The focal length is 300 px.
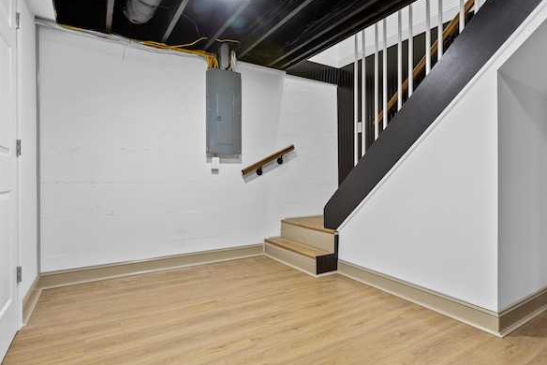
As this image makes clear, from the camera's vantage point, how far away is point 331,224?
9.71 feet

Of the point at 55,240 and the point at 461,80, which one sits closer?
the point at 461,80

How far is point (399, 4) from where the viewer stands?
2.44 metres

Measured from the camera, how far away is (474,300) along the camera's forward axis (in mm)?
1866

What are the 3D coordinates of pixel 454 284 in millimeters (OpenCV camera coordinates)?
(1141, 647, 1966)

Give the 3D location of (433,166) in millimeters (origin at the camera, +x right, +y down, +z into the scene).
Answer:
(1066, -109, 2075)

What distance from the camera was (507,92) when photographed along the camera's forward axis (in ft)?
5.93

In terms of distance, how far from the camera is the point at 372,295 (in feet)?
7.69

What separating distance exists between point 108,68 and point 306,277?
258 cm

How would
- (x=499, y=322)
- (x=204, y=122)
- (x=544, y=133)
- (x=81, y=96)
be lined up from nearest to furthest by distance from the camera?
(x=499, y=322) → (x=544, y=133) → (x=81, y=96) → (x=204, y=122)

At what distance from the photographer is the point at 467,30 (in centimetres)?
188

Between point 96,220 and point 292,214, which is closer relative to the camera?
point 96,220

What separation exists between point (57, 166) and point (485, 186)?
3.10 meters

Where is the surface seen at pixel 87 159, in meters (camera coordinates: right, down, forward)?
(-1.62, -0.20, 2.60)

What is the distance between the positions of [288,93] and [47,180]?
270 cm

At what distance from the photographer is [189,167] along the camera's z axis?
3096 millimetres

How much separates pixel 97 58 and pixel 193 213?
1665mm

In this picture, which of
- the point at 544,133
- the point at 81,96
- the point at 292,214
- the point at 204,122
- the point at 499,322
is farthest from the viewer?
the point at 292,214

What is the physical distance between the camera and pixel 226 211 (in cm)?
333

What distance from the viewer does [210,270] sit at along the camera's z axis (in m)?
2.95

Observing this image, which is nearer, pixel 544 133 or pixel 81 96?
pixel 544 133

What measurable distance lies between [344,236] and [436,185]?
39.0 inches

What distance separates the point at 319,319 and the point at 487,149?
1.42 meters
